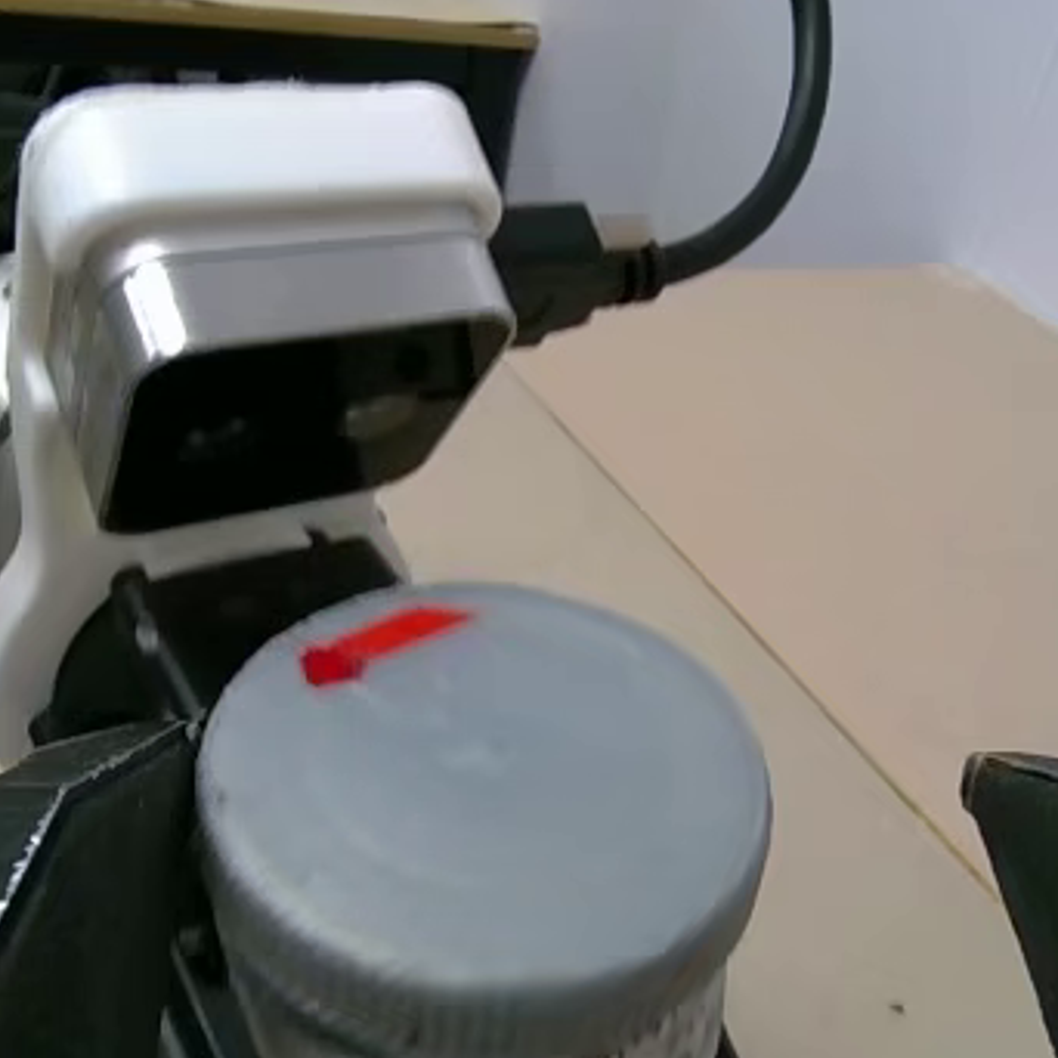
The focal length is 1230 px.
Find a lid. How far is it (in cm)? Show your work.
Pixel: (487, 805)
Endpoints: (202, 819), (768, 819)
Size in the image = 768 - 202 = 566 px
Physical size ~ 4.3 cm
Distance from the camera = focal length * physical size / size in the image = 1230 * 4.3 / 566 = 9.3 cm
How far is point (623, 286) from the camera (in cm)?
15.0
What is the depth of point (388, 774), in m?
0.095
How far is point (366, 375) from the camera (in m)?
0.121
